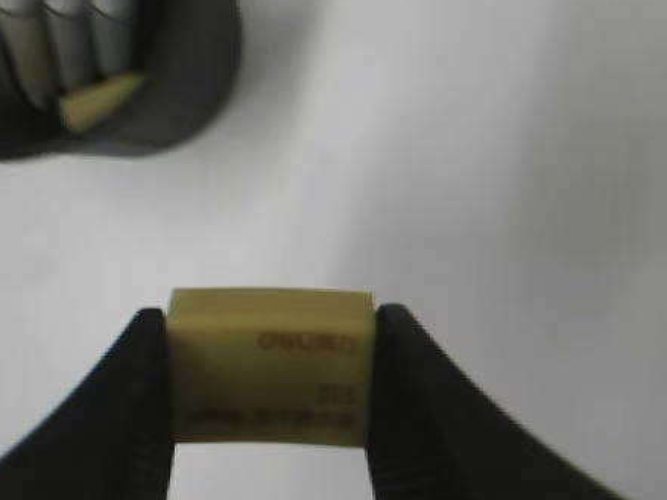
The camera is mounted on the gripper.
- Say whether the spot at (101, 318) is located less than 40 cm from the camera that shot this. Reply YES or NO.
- YES.
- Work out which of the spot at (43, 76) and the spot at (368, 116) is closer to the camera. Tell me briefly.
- It looks like the spot at (43, 76) is nearer.
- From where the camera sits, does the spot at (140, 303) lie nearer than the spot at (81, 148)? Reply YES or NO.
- NO.
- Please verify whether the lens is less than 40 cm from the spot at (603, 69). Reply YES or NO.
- YES.
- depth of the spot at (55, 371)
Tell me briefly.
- The camera is 24.9 cm from the spot at (55, 371).
